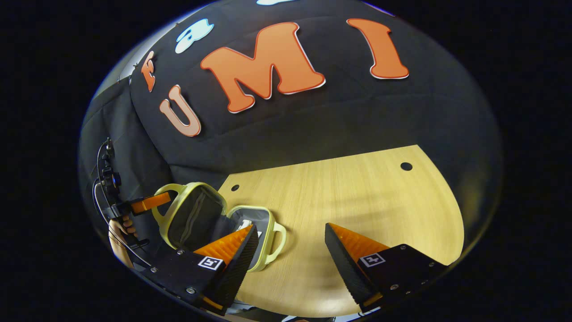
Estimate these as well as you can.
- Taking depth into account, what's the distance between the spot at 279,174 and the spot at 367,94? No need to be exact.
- 571 mm
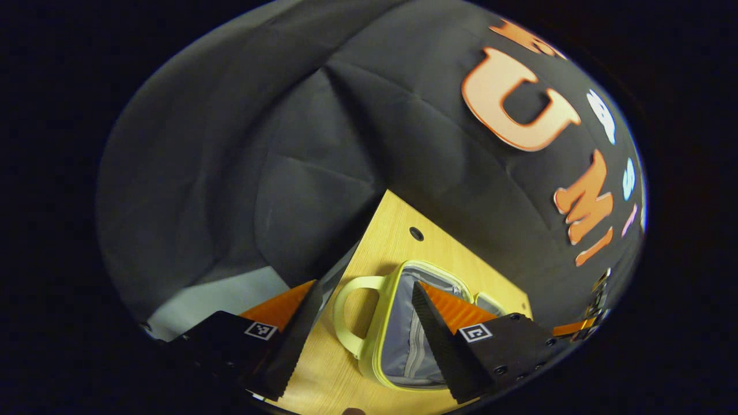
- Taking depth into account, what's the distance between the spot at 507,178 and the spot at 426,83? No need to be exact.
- 371 mm
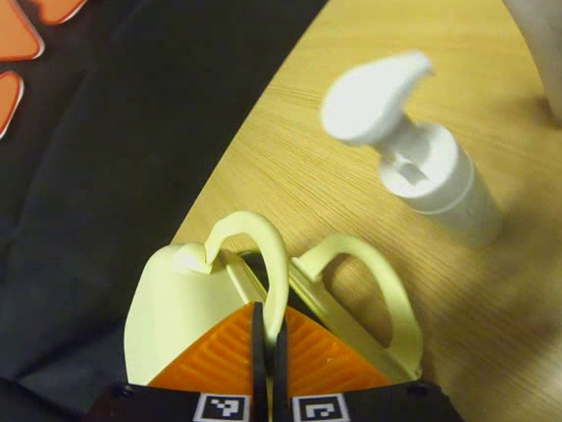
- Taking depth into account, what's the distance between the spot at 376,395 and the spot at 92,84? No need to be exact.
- 549 mm
